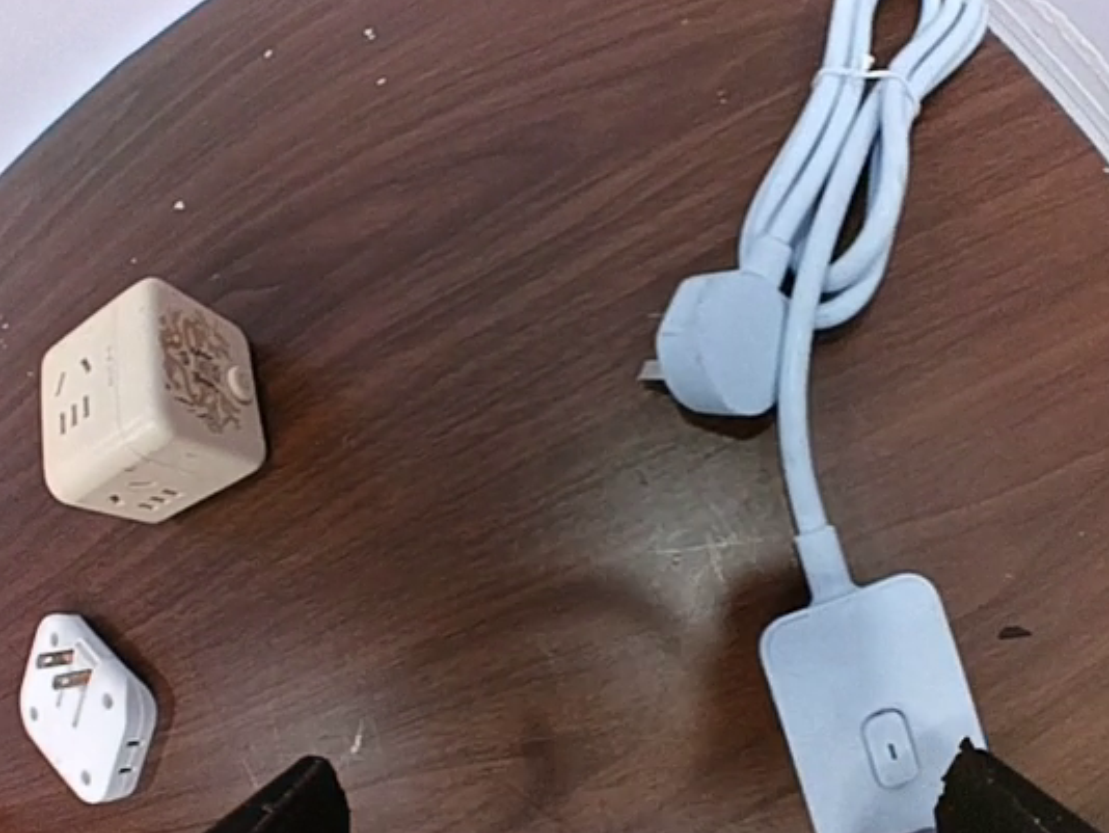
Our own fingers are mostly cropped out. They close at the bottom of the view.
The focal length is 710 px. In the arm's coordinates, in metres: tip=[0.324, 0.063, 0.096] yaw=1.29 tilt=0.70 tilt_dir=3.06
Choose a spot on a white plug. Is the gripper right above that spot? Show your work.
White plug: at (90, 715)
Where the gripper would land: (700, 725)
Offset right in the picture ≈ -0.213 m
Offset up in the picture ≈ -0.017 m
Picture right, in the arm's axes = (cos(yaw), sin(yaw)) = (cos(1.29), sin(1.29)) = (0.277, 0.961)
Picture up, in the arm's axes = (-sin(yaw), cos(yaw)) = (-0.961, 0.277)
Move = offset right × picture right + offset up × picture up = -0.213 × (0.277, 0.961) + (-0.017) × (-0.961, 0.277) = (-0.043, -0.209) m
New position = tip + move = (0.324, 0.063) + (-0.043, -0.209) = (0.281, -0.146) m
Length of the move = √((-0.043)² + (-0.209)²) = 0.213 m
Lined up (within 0.02 m)? 0.213 ≥ 0.02, so no
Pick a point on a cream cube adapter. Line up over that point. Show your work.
Cream cube adapter: at (150, 399)
Where the gripper would land: (700, 725)
Offset right in the picture ≈ -0.141 m
Offset up in the picture ≈ 0.083 m
Picture right, in the arm's axes = (cos(yaw), sin(yaw)) = (cos(1.29), sin(1.29)) = (0.277, 0.961)
Picture up, in the arm's axes = (-sin(yaw), cos(yaw)) = (-0.961, 0.277)
Move = offset right × picture right + offset up × picture up = -0.141 × (0.277, 0.961) + 0.083 × (-0.961, 0.277) = (-0.119, -0.113) m
New position = tip + move = (0.324, 0.063) + (-0.119, -0.113) = (0.205, -0.050) m
Length of the move = √((-0.119)² + (-0.113)²) = 0.164 m
Lined up before the move (within 0.02 m)? 0.164 ≥ 0.02, so no
